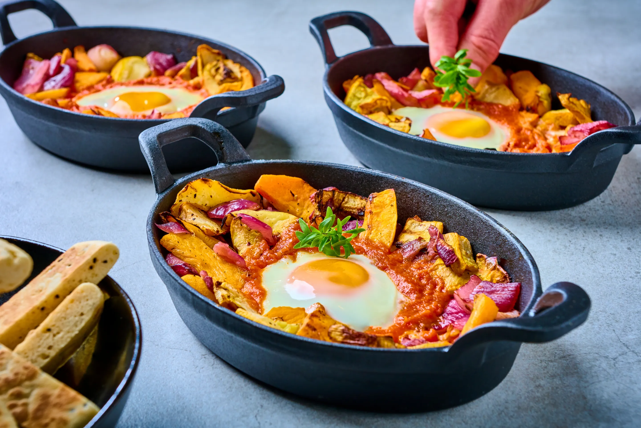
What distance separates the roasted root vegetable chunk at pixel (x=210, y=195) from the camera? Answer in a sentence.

The camera depth at the roasted root vegetable chunk at pixel (x=210, y=195) is 501 millimeters.

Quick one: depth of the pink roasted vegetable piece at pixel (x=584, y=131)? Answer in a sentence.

The depth of the pink roasted vegetable piece at pixel (x=584, y=131) is 616 millimeters.

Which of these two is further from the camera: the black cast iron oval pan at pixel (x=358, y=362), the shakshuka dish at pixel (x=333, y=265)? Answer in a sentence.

Comparing the shakshuka dish at pixel (x=333, y=265) and the black cast iron oval pan at pixel (x=358, y=362), the more distant object is the shakshuka dish.

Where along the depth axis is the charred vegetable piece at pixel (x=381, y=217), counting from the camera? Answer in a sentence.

The distance from the camera to the charred vegetable piece at pixel (x=381, y=217) is 501 millimeters.

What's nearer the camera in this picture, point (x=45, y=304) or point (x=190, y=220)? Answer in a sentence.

For point (x=45, y=304) versus point (x=190, y=220), closer to the camera is point (x=45, y=304).

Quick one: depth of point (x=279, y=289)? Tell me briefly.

The camera sees point (x=279, y=289) at a depth of 463 millimeters.

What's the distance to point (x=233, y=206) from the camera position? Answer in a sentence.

The distance between the camera and point (x=233, y=206) comes out to 503 millimeters.

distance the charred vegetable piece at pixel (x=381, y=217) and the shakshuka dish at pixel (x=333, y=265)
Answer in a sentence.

The segment joining the charred vegetable piece at pixel (x=381, y=217) and the shakshuka dish at pixel (x=333, y=265) has a length of 49 millimeters.

